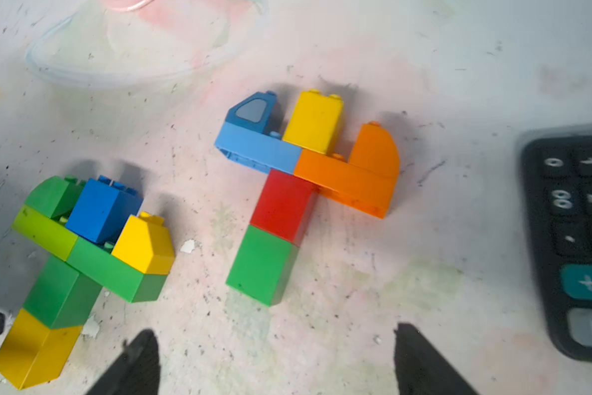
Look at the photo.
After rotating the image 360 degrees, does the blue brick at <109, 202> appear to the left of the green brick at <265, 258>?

Yes.

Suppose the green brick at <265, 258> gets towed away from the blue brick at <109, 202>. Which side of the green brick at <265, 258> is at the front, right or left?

Right.

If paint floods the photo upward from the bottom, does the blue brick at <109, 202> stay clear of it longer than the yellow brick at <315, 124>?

No.

